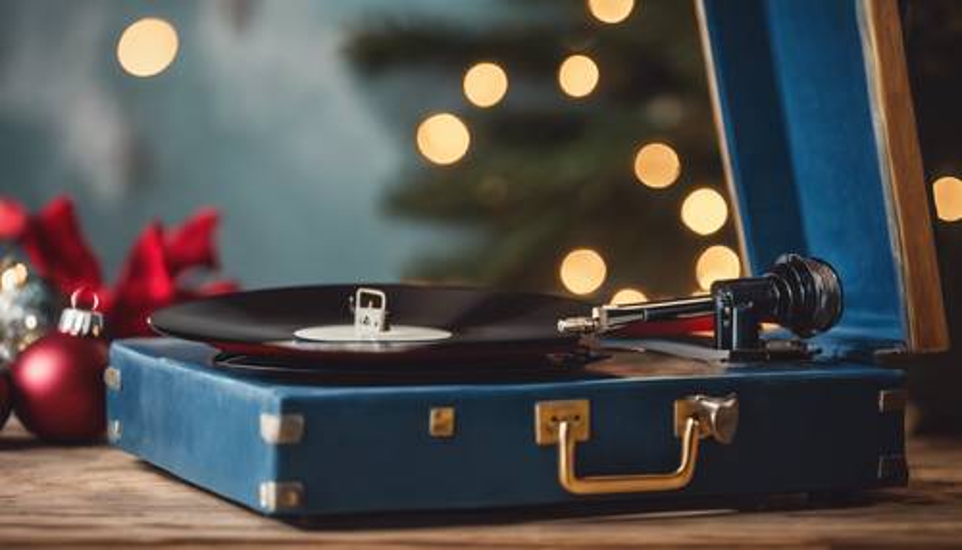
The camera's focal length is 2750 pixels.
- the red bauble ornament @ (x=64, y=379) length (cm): 10
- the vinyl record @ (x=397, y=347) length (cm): 27
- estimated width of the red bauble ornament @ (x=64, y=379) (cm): 7
